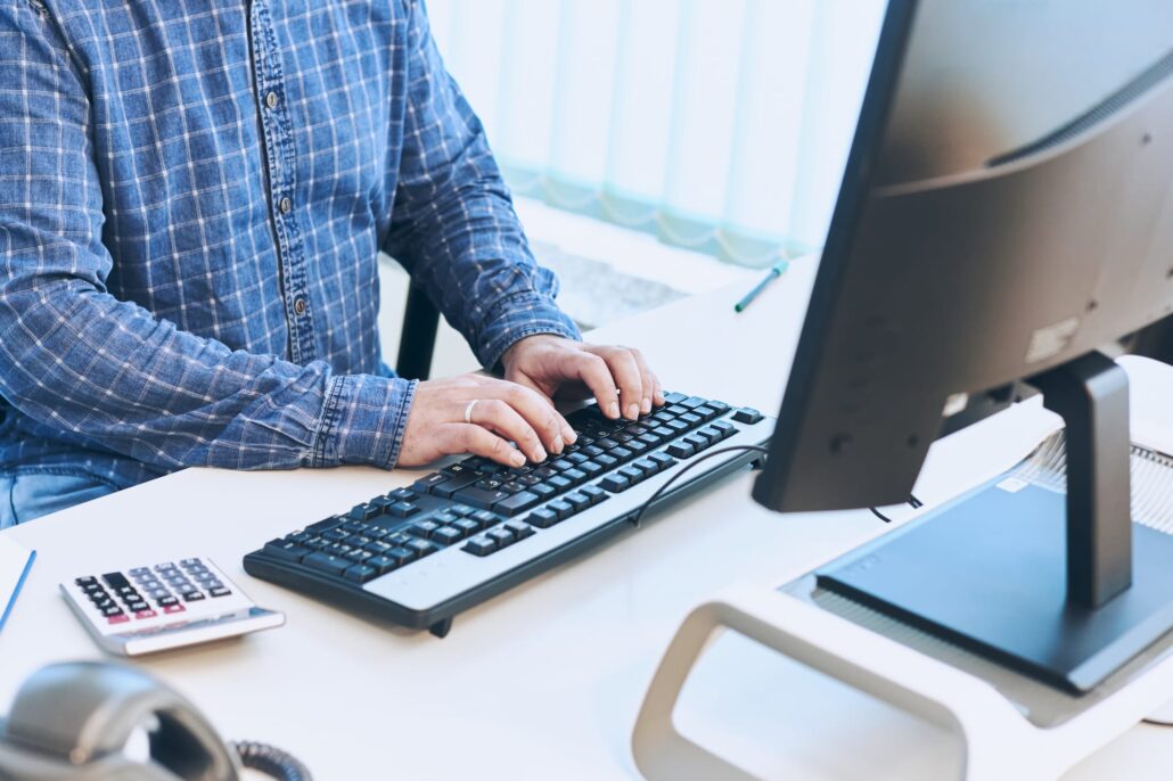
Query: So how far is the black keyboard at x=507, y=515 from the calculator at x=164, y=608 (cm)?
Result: approximately 26.3 centimeters
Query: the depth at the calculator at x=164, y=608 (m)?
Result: approximately 1.346 meters
